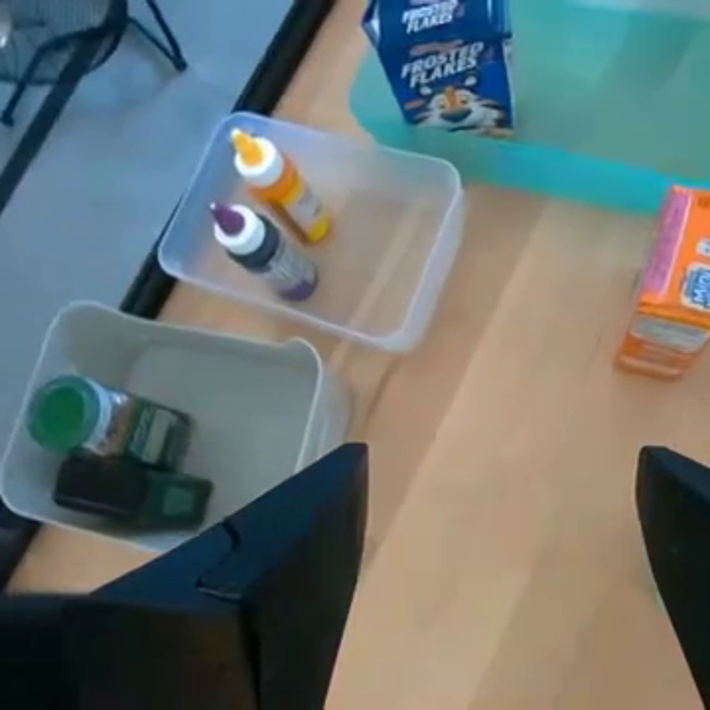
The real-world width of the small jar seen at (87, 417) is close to 4.1 cm.
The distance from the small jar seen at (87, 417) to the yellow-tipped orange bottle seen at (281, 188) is 18.1 cm.
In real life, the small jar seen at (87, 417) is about 10.4 cm long.
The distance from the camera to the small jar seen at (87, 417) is 36.2 cm.
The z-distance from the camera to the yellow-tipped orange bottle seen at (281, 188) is 41.3 cm.
